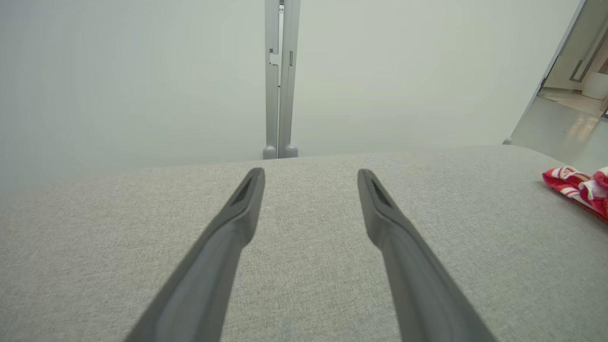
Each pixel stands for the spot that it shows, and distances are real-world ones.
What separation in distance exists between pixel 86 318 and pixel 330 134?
0.655 metres

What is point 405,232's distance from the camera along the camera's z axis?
0.073 meters

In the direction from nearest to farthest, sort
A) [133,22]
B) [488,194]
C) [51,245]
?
[51,245] → [488,194] → [133,22]

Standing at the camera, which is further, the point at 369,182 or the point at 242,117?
the point at 242,117

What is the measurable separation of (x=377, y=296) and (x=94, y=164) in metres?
0.734

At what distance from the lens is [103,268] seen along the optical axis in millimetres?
197

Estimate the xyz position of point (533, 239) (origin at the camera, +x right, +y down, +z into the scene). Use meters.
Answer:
(0.276, 0.091, 0.266)

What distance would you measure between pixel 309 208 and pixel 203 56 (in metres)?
0.464

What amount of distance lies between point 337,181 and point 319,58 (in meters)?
0.402

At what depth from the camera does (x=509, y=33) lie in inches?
27.87

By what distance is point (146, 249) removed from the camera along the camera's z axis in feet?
0.713

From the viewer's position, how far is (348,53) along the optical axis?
0.616m

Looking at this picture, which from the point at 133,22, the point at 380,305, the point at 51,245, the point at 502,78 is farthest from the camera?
the point at 502,78

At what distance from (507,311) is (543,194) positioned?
0.909 feet

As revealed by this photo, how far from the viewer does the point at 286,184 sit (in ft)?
1.060

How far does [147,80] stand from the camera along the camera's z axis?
529 millimetres

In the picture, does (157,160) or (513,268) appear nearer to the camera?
(513,268)

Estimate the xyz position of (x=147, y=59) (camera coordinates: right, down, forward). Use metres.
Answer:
(-0.348, -0.233, 0.509)

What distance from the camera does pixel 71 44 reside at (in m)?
0.456

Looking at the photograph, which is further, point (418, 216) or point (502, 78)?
point (502, 78)

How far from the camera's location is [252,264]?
0.697ft

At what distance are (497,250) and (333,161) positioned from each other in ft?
0.815

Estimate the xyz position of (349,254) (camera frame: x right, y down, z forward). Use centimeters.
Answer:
(4.6, 9.0, 22.9)
